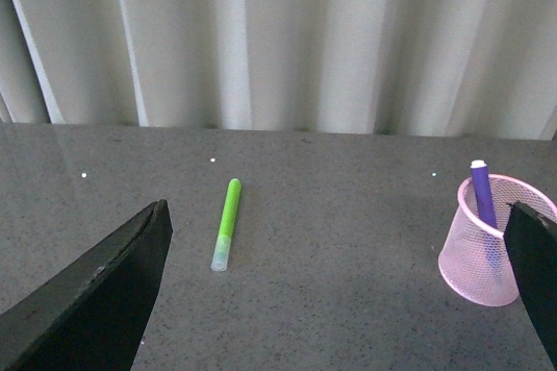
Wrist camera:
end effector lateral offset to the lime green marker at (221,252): 9 centimeters left.
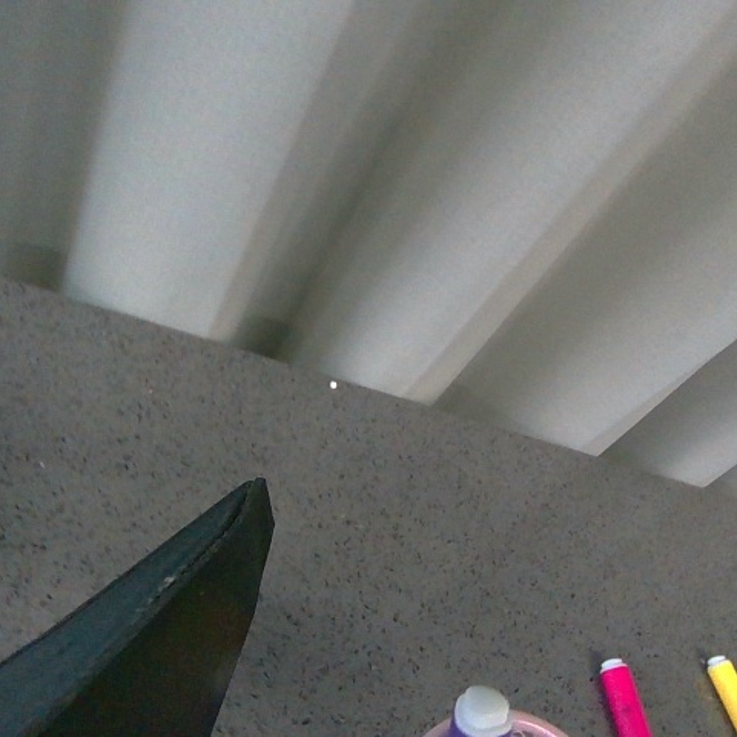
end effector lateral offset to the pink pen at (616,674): 8 centimeters right.
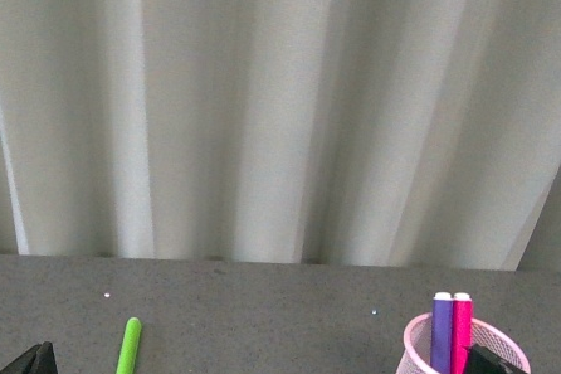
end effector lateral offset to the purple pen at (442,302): 17 centimeters right.
